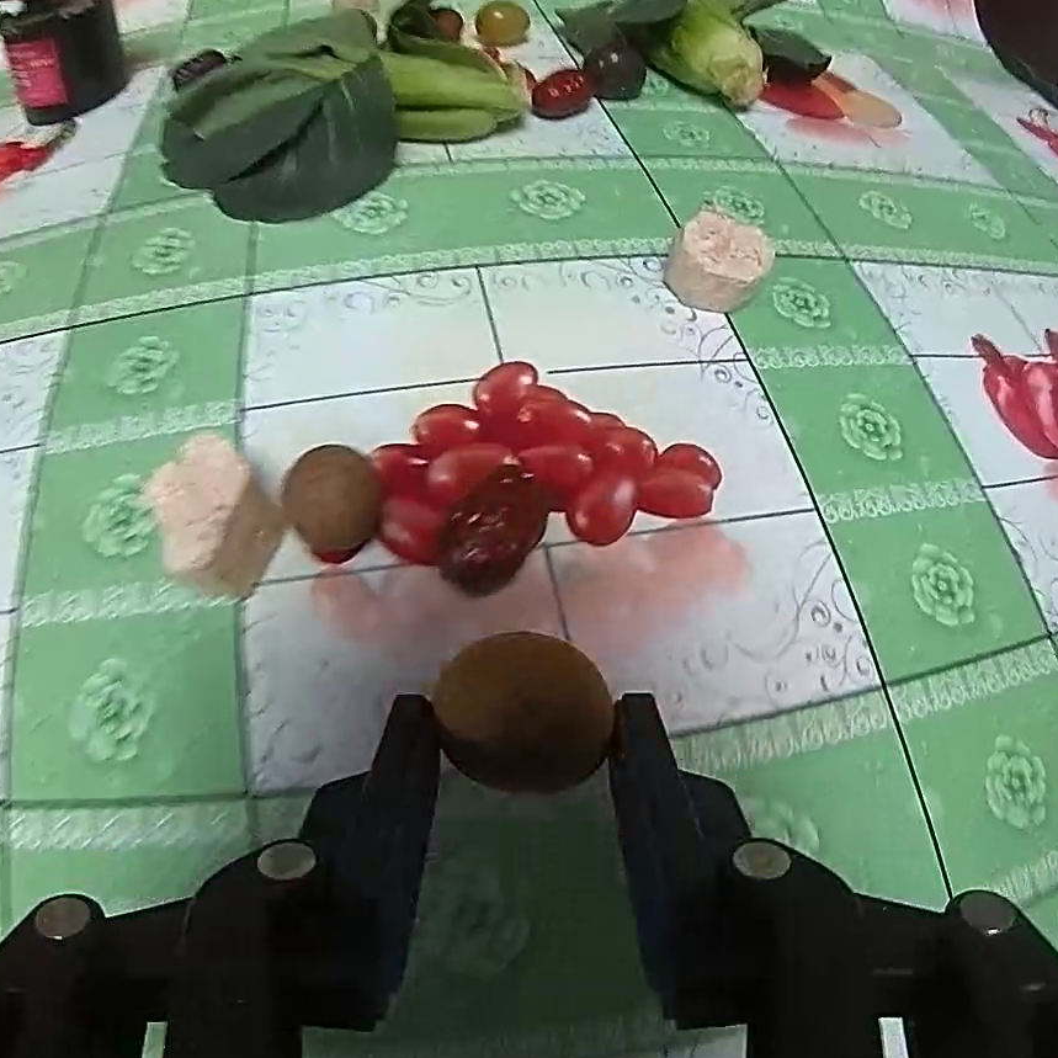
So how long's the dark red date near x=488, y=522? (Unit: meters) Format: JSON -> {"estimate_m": 0.026}
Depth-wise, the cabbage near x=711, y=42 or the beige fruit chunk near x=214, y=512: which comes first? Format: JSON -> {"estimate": "beige fruit chunk"}
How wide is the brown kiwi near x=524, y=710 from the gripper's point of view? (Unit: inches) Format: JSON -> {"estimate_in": 1.1}
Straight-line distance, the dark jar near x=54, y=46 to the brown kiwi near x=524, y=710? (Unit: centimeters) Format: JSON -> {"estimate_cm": 34.3}
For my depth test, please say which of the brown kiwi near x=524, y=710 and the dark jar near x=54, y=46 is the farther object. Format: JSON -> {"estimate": "dark jar"}
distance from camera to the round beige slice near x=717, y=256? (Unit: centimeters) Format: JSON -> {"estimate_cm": 19.9}
